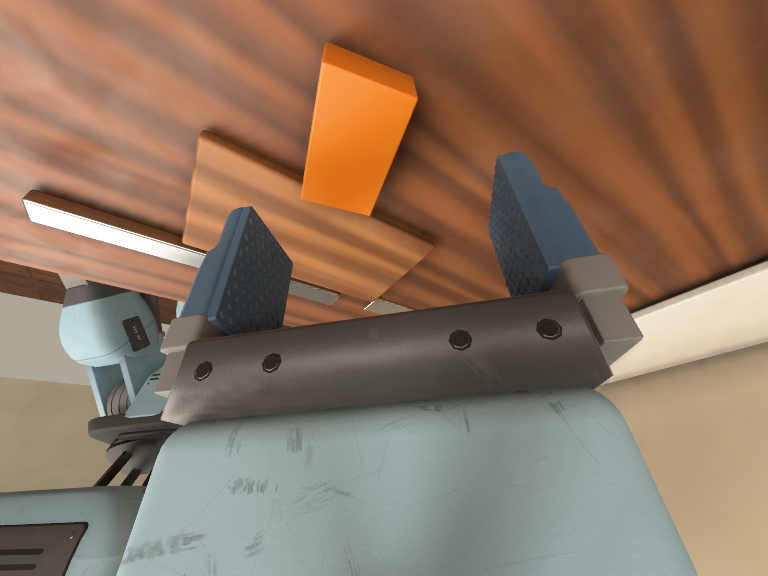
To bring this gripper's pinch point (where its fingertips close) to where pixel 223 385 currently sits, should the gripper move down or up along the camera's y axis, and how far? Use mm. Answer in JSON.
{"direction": "down", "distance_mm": 53}

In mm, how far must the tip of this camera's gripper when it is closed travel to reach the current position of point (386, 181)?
44

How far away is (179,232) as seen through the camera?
18.6 centimetres

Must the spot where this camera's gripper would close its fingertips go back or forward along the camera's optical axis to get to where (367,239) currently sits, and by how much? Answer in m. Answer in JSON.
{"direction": "forward", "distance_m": 0.059}

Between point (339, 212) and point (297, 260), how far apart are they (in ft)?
0.172

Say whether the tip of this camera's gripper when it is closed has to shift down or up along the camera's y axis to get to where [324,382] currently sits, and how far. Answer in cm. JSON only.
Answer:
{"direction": "down", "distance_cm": 5.0}

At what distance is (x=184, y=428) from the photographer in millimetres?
66

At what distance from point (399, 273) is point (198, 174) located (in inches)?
5.22

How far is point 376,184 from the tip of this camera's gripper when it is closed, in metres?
0.022

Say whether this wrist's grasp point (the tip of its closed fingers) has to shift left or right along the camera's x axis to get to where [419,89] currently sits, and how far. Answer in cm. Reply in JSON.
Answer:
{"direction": "right", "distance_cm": 1.8}

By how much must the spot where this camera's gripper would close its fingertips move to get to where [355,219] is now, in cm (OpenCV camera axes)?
(-1.4, -1.0, 4.5)

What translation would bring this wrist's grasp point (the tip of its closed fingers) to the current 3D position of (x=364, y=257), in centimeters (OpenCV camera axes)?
(-1.0, 0.9, 7.3)

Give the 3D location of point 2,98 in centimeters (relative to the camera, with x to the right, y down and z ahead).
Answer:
(-15.7, -7.8, 12.2)

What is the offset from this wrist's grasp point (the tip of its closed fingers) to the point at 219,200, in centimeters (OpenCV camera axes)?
(-8.5, -1.6, 3.0)

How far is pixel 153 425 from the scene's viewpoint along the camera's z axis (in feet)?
2.084

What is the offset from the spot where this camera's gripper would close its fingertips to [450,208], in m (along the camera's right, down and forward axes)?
(0.043, -0.018, 0.051)

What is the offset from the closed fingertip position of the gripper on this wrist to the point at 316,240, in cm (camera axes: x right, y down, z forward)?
(-3.9, 0.0, 5.8)

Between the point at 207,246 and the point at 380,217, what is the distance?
0.361 feet

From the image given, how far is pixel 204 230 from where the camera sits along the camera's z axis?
175 millimetres

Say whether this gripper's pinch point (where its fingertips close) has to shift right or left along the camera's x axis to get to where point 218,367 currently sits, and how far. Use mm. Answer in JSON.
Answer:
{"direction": "left", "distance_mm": 37}
